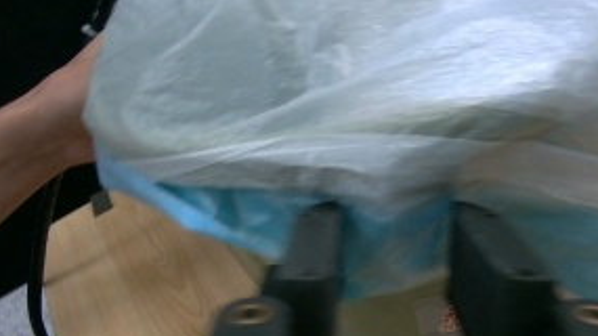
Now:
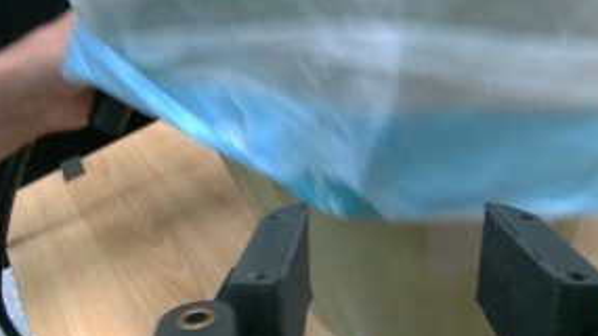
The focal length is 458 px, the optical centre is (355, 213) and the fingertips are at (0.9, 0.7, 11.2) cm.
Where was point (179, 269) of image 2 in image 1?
[200, 316]
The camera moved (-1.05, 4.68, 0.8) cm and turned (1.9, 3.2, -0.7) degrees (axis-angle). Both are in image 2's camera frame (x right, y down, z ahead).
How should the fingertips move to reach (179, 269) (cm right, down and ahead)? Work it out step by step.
Match in image 1: (200, 316)
Lens distortion: small
With the camera's turn undone = (200, 316) rotated by (-1.9, -3.2, 0.7) degrees = (168, 332)
Parallax in y = 332 - 269 = 63 px
Pixels from centre = 332 - 213 = 119 px
Depth = (focal length * move down - pixels from centre * move ahead) / parallax = (458 * 4.68 - 119 * 0.8) / 63 = (2143.44 - 95.2) / 63 = 2048.24 / 63 = 32.5 cm
Right of the camera = (x - centre x) * depth / focal length = (179 - 355) * 32.5 / 458 = -12.5 cm
Down from the camera = (y - centre y) * depth / focal length = (269 - 213) * 32.5 / 458 = 4.0 cm
Offset = (right, down, depth) - fingertips = (-12.5, 4.0, 32.5) - (0.9, 0.7, 11.2) = (-13.4, 3.3, 21.3) cm
Between the fingers? no
